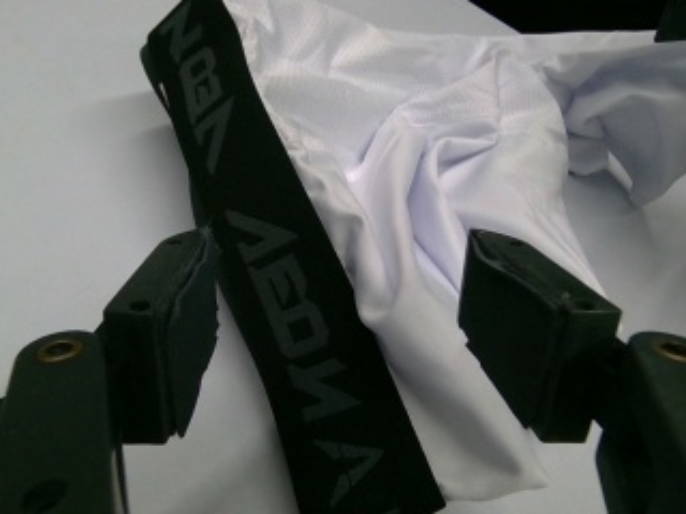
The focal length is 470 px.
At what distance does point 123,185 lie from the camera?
7.16 inches

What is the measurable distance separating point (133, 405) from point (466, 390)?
0.101m

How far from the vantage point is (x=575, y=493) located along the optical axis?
162 mm

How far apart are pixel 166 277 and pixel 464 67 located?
0.259 metres

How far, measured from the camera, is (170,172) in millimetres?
195

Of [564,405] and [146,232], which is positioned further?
[146,232]

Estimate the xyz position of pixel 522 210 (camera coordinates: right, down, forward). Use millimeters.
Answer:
(88, -23, 238)

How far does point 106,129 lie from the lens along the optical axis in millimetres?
199

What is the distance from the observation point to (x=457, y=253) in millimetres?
207

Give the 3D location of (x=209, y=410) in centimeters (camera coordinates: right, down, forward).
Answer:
(-4.0, 4.6, 13.7)

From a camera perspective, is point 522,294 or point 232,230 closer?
point 522,294

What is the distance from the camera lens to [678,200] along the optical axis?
335mm

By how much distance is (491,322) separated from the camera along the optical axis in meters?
0.092

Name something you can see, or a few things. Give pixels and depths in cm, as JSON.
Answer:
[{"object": "waistband", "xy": [273, 247], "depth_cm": 14.3}]

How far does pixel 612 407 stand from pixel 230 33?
0.158 metres

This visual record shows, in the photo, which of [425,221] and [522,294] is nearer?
[522,294]

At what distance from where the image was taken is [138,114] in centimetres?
21.1

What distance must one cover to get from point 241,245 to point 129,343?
0.080 metres
